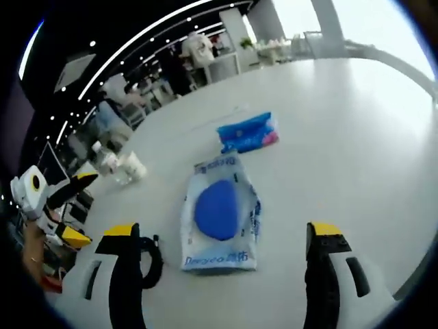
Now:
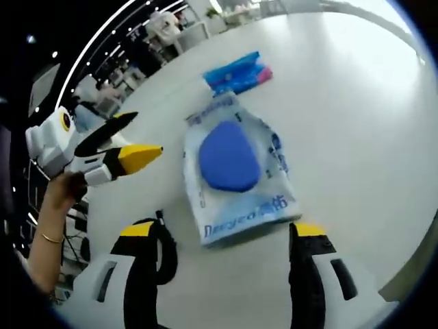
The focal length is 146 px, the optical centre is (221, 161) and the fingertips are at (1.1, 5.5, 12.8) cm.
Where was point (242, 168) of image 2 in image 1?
[225, 223]
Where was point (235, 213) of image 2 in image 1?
[210, 254]
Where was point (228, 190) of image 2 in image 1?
[210, 237]
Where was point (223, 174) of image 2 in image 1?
[210, 223]
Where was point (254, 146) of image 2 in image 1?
[240, 207]
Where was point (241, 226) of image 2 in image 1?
[211, 264]
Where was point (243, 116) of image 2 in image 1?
[239, 177]
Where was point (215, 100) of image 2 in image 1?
[221, 156]
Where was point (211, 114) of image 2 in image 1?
[215, 168]
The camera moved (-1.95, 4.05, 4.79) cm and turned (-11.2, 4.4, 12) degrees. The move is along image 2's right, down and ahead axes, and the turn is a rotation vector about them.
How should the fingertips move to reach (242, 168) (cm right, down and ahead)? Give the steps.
Same point in image 1: (225, 223)
Lens distortion: too large to triangulate
Estimated depth ≈ 16.2 cm
Right of the camera = (x − centre x) × depth ÷ focal length = (242 − 221) × 16.2 ÷ 146 = 2.3 cm
Down from the camera = (y − centre y) × depth ÷ focal length = (168 − 161) × 16.2 ÷ 146 = 0.8 cm
From the fingertips = (right, down, depth) − fingertips = (2.3, 0.8, 16.2) − (1.1, 5.5, 12.8) = (1.2, -4.7, 3.4) cm
Would closing now pinch that exact spot? no
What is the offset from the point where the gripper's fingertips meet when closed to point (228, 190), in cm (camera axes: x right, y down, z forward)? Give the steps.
Same point in image 1: (210, 237)
Lens distortion: small
Without the rotation = (210, 237) rotated by (11.2, -4.4, -12) degrees = (212, 206)
Disparity in x = 212 − 228 = -16 px
Pixels from centre = 212 − 221 = -9 px
Depth = (focal length × move right − pixels from centre × move ahead) ÷ disparity = (146 × (-1.95) − (-9) × 4.79) ÷ (-16) = (-284.7 − (-43.11)) ÷ (-16) = -241.59 ÷ (-16) = 15.1 cm
Right of the camera = (x − centre x) × depth ÷ focal length = (228 − 221) × 15.1 ÷ 146 = 0.7 cm
Down from the camera = (y − centre y) × depth ÷ focal length = (190 − 161) × 15.1 ÷ 146 = 3.0 cm
From the fingertips = (right, down, depth) − fingertips = (0.7, 3.0, 15.1) − (1.1, 5.5, 12.8) = (-0.4, -2.5, 2.3) cm
Would closing now pinch that exact spot? no
